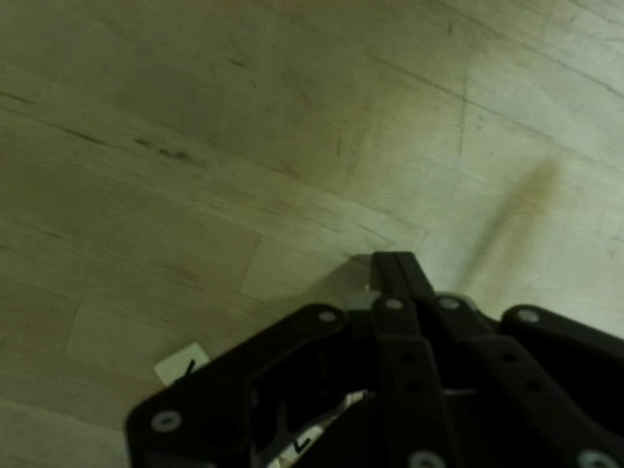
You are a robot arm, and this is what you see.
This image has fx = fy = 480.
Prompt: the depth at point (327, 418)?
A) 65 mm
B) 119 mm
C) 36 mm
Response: B)

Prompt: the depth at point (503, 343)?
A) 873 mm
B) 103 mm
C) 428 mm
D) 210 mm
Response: B)

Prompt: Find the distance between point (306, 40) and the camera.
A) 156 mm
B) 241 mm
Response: A)

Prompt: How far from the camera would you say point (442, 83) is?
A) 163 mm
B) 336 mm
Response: A)

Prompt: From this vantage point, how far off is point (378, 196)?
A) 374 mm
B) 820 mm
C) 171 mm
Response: C)

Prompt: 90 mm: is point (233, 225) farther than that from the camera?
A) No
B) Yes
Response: B)

